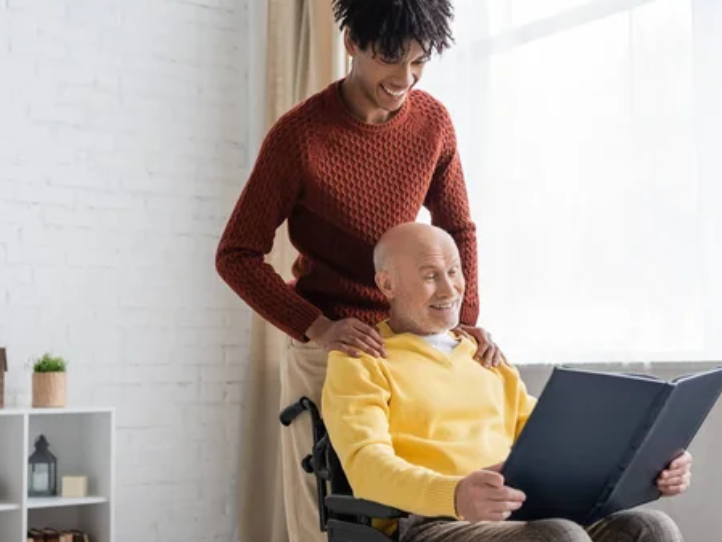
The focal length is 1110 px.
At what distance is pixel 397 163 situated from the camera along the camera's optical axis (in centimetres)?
230

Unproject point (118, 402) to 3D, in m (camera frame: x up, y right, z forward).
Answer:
(-0.51, -0.95, 4.30)

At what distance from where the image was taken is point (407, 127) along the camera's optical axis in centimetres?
233

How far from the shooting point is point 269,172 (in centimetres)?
221

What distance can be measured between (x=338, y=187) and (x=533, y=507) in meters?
0.78

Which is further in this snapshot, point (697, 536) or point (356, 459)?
point (697, 536)

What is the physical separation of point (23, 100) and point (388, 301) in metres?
2.42

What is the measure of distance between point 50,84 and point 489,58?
173 cm

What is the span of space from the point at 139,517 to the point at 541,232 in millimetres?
2054

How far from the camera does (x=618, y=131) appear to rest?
3.08 meters

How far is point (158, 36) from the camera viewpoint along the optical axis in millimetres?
4508

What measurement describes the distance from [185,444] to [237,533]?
0.43 m

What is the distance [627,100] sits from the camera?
3.05 meters

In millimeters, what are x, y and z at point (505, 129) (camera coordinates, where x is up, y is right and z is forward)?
(435, 444, 3434)

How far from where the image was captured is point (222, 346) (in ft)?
15.0

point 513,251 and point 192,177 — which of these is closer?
point 513,251

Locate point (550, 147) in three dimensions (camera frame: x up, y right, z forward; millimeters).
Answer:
(364, 557, 3286)

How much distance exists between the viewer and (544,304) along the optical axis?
10.8ft

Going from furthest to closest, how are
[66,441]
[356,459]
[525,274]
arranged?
[66,441] → [525,274] → [356,459]

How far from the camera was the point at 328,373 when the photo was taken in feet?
6.62

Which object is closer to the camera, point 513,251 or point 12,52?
point 513,251

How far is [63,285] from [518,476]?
2870 mm

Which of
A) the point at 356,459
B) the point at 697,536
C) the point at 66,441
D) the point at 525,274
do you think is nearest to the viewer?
the point at 356,459
